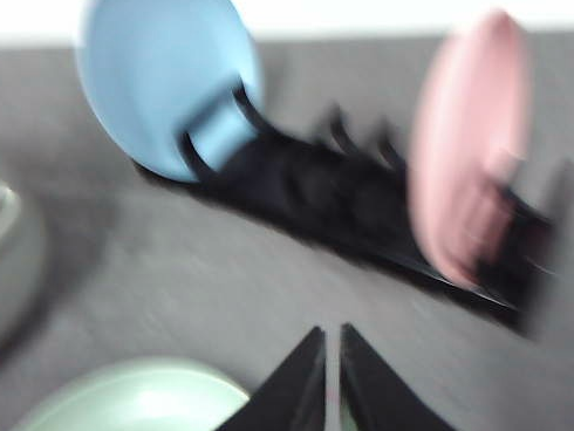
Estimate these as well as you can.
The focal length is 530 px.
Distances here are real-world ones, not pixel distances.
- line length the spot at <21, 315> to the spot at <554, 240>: 17.6 inches.
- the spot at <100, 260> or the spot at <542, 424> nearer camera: The spot at <542, 424>.
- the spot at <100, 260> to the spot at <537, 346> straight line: 15.0 inches.
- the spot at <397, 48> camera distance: 28.2 inches.
